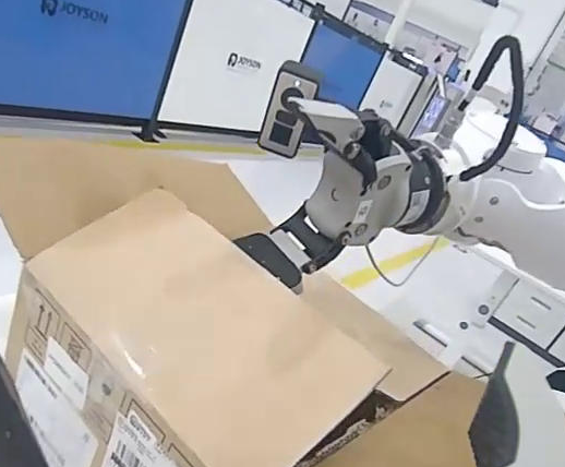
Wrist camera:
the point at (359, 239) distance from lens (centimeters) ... 39.4
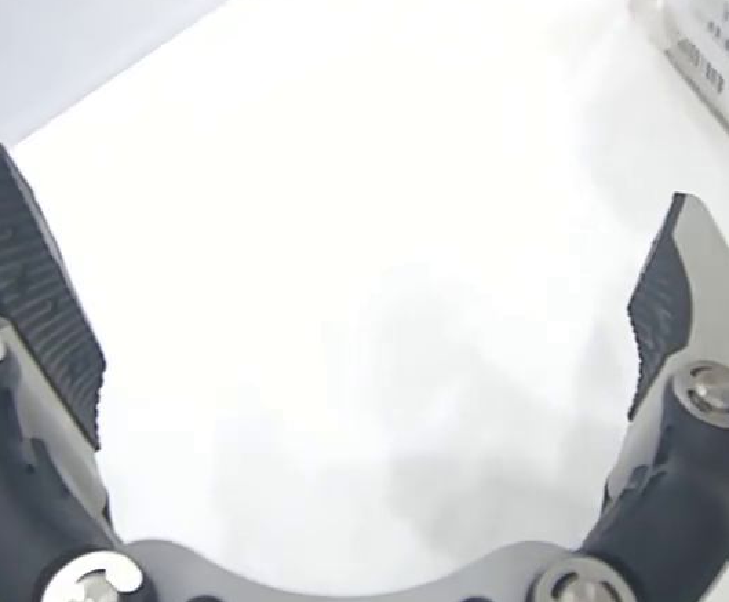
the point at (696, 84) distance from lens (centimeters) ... 21.0
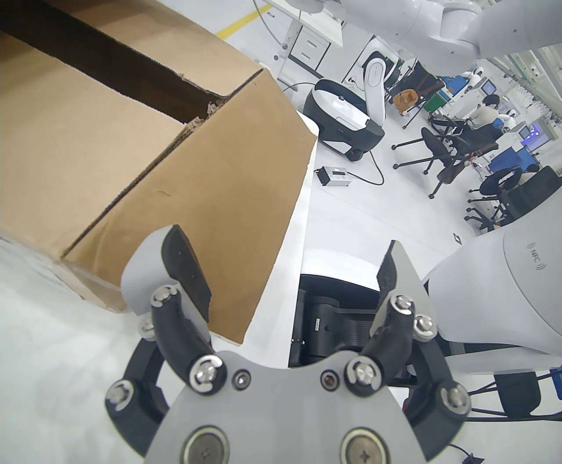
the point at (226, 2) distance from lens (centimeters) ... 245.0
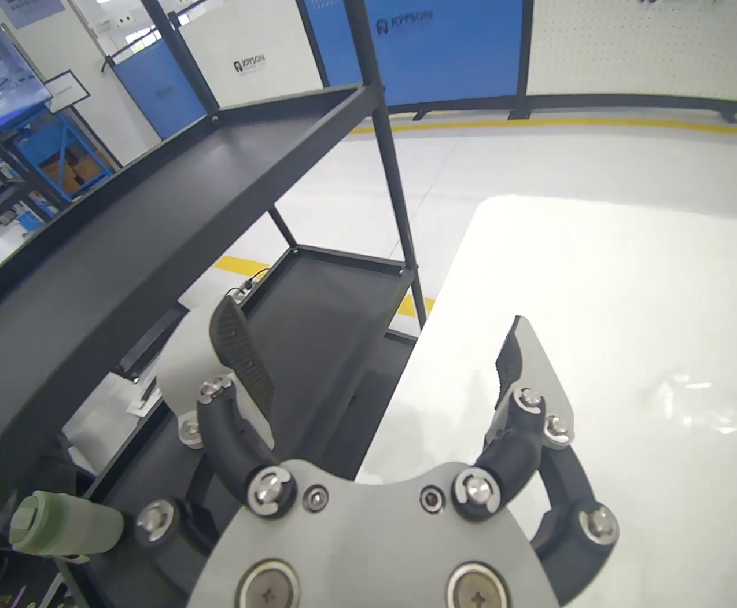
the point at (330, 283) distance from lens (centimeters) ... 66.3
